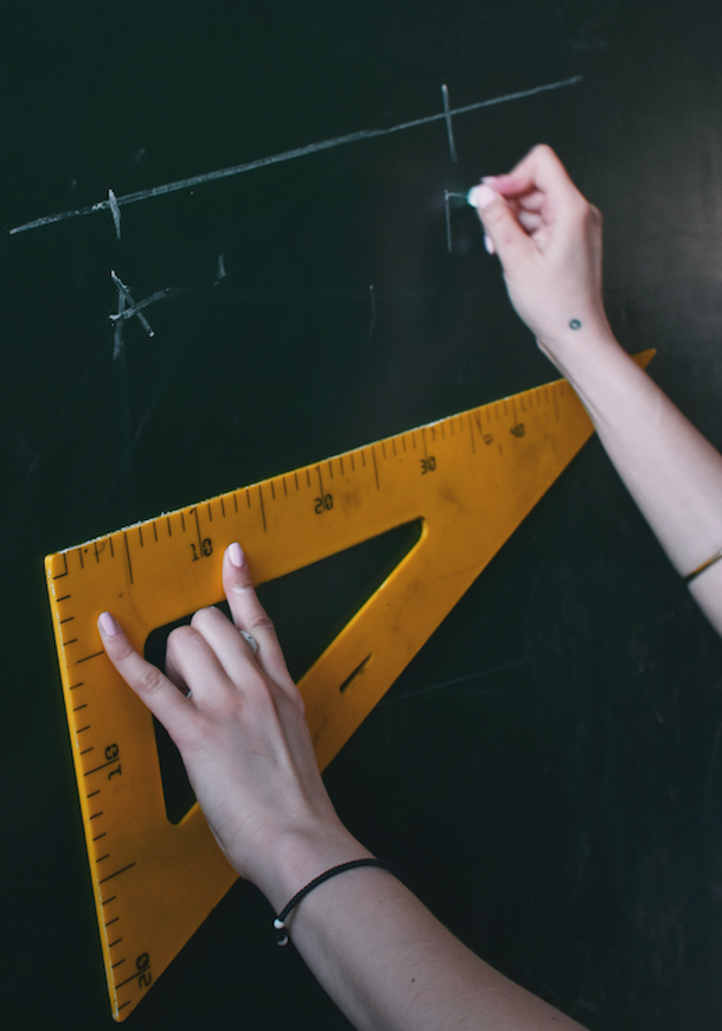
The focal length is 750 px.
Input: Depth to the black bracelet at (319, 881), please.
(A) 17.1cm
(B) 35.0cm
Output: (B)
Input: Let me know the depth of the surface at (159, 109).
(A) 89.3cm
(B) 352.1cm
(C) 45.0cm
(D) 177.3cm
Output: (C)
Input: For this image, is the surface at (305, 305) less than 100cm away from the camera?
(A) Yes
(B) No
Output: (A)
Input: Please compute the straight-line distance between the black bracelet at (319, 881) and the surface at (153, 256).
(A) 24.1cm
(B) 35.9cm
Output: (B)
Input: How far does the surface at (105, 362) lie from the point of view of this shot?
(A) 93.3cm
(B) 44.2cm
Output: (B)
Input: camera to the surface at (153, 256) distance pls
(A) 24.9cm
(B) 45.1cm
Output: (B)
